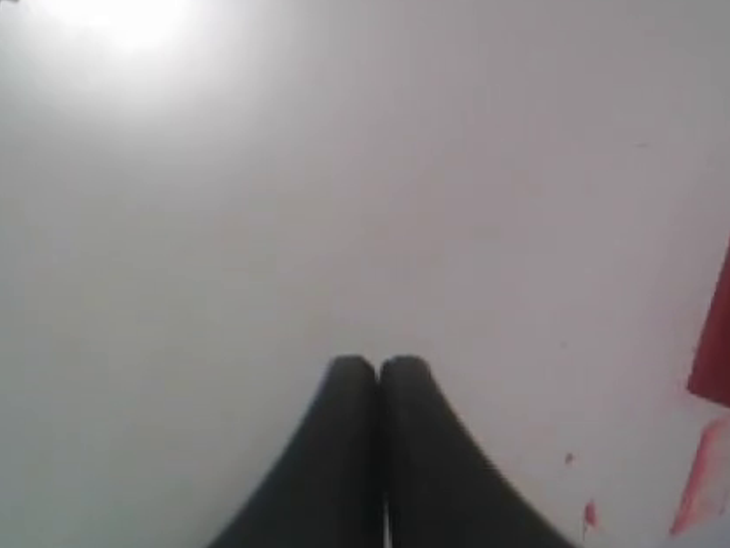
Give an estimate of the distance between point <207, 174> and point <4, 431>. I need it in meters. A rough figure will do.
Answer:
0.17 m
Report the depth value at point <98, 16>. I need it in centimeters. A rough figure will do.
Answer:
43 cm
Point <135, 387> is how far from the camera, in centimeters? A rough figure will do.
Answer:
36 cm
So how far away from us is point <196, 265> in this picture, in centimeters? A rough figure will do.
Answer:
35 cm
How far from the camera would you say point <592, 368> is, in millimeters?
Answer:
241 mm
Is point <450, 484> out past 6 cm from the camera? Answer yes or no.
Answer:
yes
